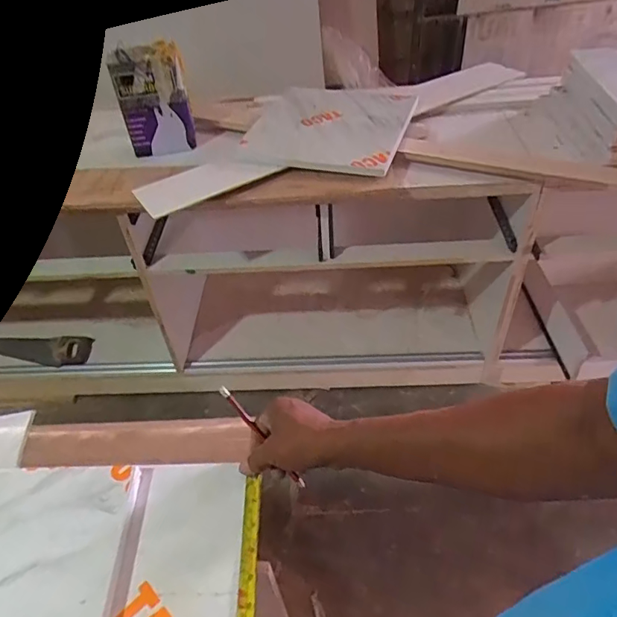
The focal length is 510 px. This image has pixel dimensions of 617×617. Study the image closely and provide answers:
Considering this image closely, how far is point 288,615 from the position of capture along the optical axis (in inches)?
47.28

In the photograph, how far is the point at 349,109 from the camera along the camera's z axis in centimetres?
135.6

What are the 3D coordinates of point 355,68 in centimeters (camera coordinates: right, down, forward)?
(22.3, -113.1, 239.0)

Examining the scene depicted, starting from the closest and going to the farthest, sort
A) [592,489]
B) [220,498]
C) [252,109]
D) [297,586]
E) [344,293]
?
[592,489]
[220,498]
[297,586]
[252,109]
[344,293]

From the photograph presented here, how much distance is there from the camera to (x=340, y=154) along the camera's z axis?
1.280 metres

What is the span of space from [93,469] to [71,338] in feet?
4.532

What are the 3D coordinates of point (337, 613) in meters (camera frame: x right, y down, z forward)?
(0.069, 0.730, 1.215)

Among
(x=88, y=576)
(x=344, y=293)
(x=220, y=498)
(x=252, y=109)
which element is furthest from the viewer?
(x=344, y=293)

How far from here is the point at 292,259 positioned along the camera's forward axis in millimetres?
1324

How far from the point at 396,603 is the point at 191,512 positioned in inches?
35.23

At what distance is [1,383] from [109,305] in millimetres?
472

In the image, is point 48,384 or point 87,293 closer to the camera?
point 48,384

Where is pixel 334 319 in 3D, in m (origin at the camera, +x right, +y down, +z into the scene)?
(0.089, 0.036, 1.706)

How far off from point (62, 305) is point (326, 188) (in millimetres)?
1373

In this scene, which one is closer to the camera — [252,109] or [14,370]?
[252,109]

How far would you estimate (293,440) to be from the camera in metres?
0.512

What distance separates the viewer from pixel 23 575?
499 millimetres

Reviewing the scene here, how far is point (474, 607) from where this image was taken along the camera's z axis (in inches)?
46.89

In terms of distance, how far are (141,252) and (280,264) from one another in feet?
1.244

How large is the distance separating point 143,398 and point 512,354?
48.97 inches

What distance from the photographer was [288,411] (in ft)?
1.744

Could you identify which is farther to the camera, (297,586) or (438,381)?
(438,381)

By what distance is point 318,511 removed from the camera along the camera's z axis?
4.645 feet
